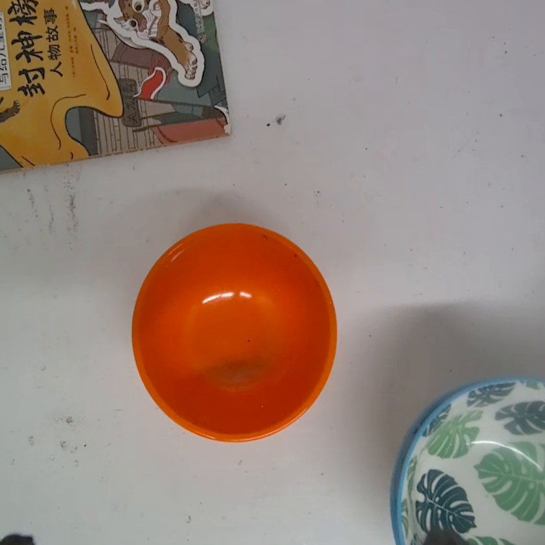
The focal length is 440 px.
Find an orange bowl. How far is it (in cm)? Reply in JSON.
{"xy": [232, 323], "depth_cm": 28.3}
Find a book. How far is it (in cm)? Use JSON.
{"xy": [64, 61], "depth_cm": 32.2}
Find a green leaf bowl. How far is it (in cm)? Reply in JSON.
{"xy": [521, 468], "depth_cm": 24.9}
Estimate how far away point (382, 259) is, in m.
0.30
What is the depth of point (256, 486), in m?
0.28
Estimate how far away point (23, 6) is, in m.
0.33
